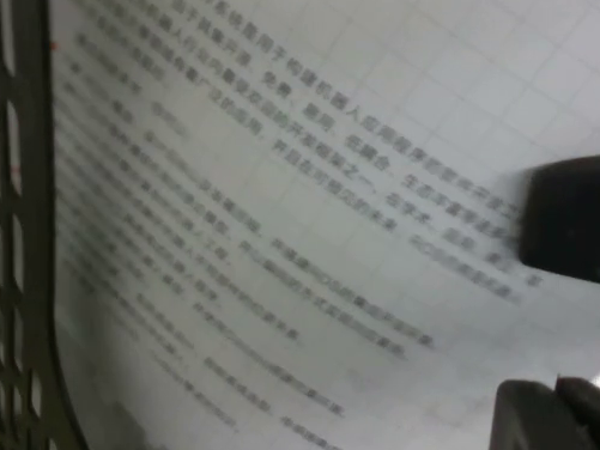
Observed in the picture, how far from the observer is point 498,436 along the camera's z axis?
4.46 inches

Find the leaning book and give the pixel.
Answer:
(282, 230)

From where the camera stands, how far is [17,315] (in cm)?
23.5

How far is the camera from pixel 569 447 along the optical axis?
0.091 metres

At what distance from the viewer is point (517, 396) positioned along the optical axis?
10.7cm

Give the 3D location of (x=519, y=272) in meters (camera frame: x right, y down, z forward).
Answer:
(0.054, 0.012, 0.183)

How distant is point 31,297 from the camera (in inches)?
8.75

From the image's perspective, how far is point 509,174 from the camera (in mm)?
176

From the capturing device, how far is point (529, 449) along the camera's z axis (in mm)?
93

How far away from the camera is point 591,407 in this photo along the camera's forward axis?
0.337 ft

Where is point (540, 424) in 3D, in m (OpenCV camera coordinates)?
(0.032, 0.026, 0.098)
